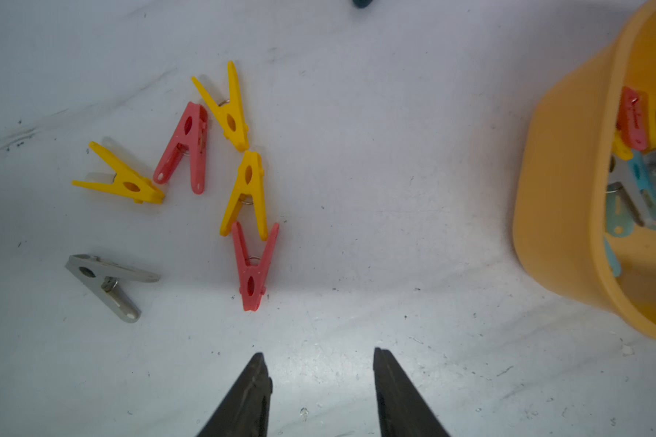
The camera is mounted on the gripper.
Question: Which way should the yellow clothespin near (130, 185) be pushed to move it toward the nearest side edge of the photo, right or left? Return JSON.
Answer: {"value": "left"}

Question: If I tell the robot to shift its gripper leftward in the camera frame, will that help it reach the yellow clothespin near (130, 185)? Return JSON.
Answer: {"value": "yes"}

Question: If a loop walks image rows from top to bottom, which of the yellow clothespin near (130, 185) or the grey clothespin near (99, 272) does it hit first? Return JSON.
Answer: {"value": "the yellow clothespin"}

